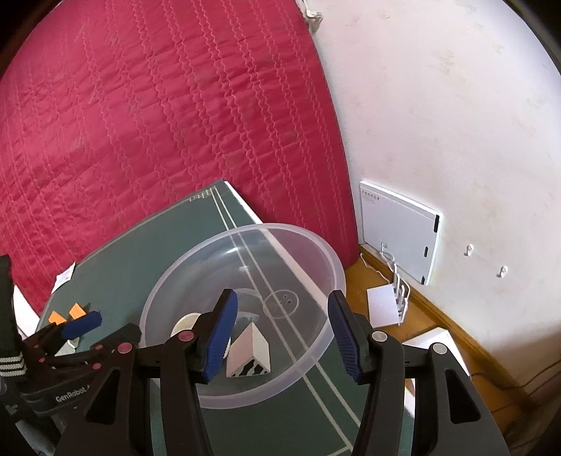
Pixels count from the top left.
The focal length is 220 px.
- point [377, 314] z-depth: 847 millimeters
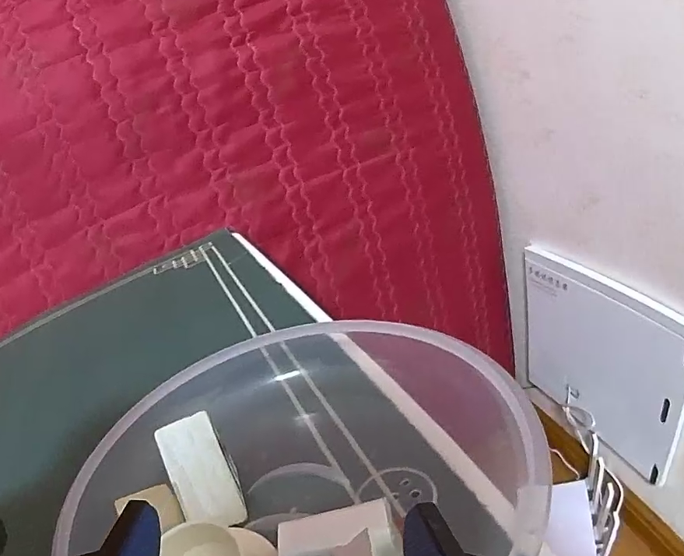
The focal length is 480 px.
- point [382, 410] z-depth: 257 millimeters
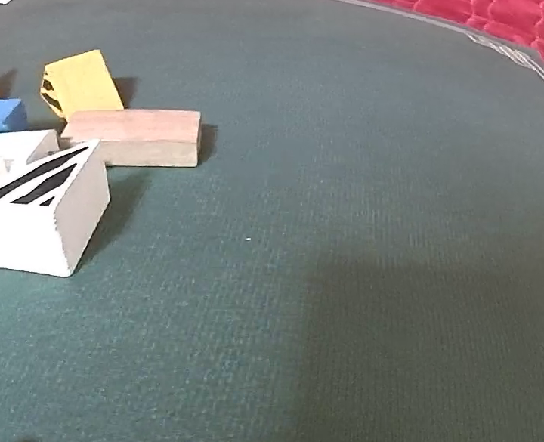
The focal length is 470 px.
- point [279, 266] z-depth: 162 millimeters
